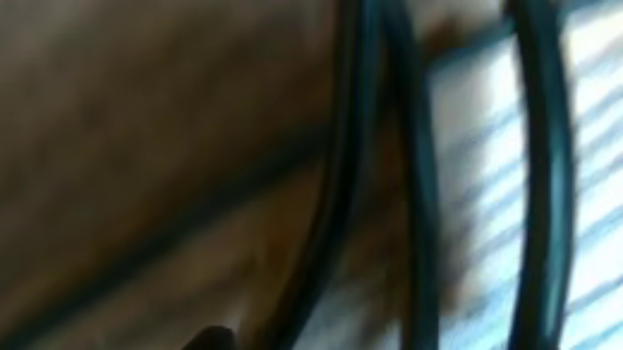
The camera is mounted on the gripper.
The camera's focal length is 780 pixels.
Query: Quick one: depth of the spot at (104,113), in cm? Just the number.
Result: 9.9
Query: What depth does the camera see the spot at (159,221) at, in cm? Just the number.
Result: 10.3
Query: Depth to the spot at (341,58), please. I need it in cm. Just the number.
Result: 9.6
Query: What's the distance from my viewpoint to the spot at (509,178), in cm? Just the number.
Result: 10.3
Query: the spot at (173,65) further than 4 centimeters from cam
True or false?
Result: true
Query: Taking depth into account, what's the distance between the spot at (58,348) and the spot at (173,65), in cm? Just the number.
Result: 4.1
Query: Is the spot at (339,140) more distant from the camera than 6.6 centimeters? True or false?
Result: true
